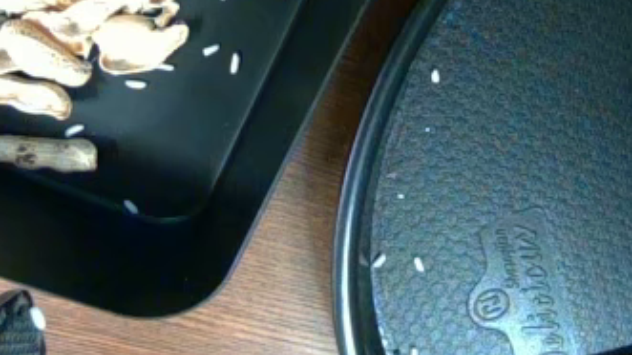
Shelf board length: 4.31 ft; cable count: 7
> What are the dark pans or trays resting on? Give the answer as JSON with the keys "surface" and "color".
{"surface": "wood-grain tabletop", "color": "brown"}
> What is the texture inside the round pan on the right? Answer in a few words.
Bumpy, pebbled texture
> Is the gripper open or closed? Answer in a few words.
Can't tell from this view
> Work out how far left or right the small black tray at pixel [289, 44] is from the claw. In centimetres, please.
Left: 1.7cm
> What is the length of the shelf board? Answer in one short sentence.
The shelf board is 4.31 ft long.
